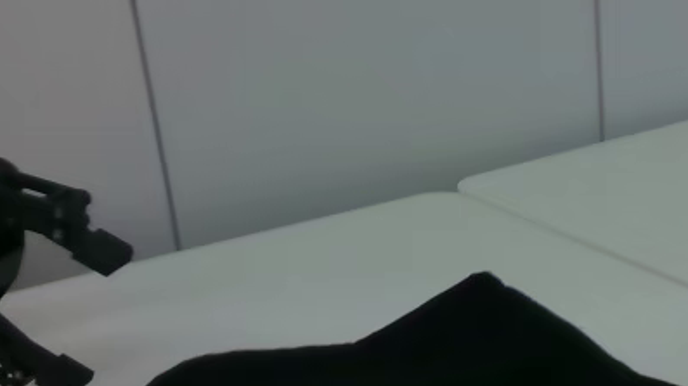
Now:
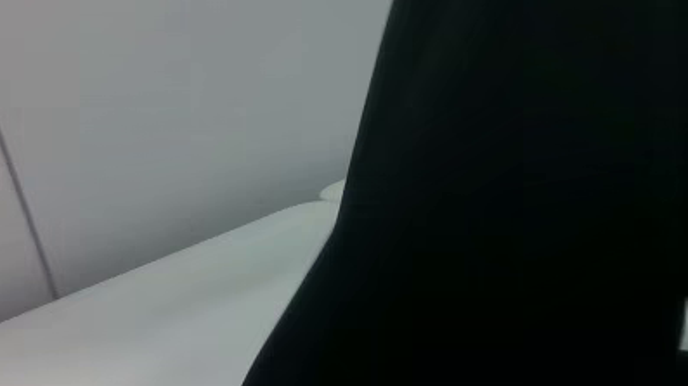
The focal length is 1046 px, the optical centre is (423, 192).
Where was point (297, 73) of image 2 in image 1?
[457, 64]
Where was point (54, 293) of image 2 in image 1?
[178, 251]
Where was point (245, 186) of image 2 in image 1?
[384, 172]
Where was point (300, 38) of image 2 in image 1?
[467, 28]
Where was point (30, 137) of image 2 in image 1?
[179, 92]
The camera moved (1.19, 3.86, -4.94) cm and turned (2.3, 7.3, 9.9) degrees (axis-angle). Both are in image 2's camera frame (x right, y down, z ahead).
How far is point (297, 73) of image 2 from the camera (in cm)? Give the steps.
Match in image 1: (457, 64)
Lens distortion: small
Corrected for the turn = (457, 64) rotated by (-2.3, -7.3, -9.9) degrees = (305, 113)
Parallax in y = 113 - 73 = 40 px
Pixels from centre = 113 - 192 = -79 px
Depth = (focal length × move down - pixels from centre × move ahead) / parallax = (1046 × 3.86 - (-79) × (-4.94)) / 40 = (4037.56 - 390.26) / 40 = 3647.3 / 40 = 91.2 cm
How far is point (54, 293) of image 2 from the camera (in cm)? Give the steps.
Match in image 1: (178, 251)
Lens distortion: small
Corrected for the turn = (178, 251) rotated by (-2.3, -7.3, -9.9) degrees = (50, 351)
Parallax in y = 351 - 293 = 58 px
Pixels from centre = 351 - 192 = 159 px
Depth = (focal length × move down - pixels from centre × move ahead) / parallax = (1046 × 3.86 - 159 × (-4.94)) / 58 = (4037.56 - (-785.46)) / 58 = 4823.02 / 58 = 83.2 cm
